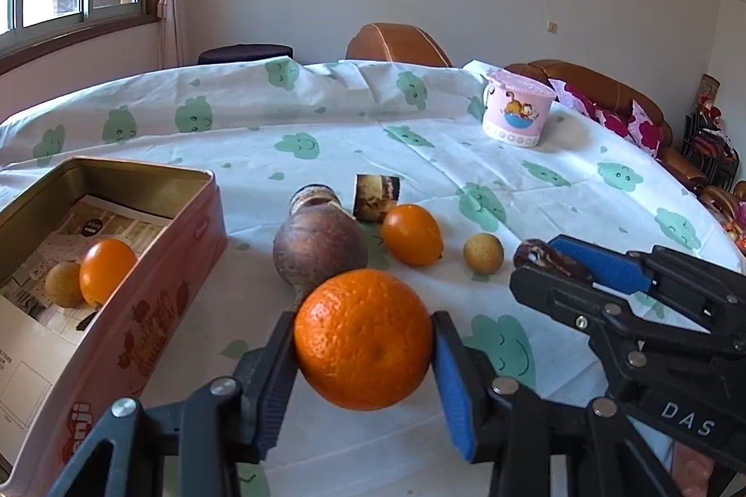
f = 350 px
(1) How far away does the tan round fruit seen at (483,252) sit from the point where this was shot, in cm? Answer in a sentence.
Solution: Along the camera's viewing axis, the tan round fruit seen at (483,252) is 20.5 cm out.
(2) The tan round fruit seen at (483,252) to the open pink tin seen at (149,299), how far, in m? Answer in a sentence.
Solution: The tan round fruit seen at (483,252) and the open pink tin seen at (149,299) sit about 0.186 m from each other.
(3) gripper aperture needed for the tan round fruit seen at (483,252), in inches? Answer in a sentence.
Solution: To fit around the tan round fruit seen at (483,252), the fingers should spread 1.1 in.
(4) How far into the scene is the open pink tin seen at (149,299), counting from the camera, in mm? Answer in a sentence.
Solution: From the viewpoint of this photo, the open pink tin seen at (149,299) is 128 mm away.
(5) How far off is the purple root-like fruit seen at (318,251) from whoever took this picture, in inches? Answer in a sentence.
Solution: Relative to the camera, the purple root-like fruit seen at (318,251) sits at a depth of 6.3 in.
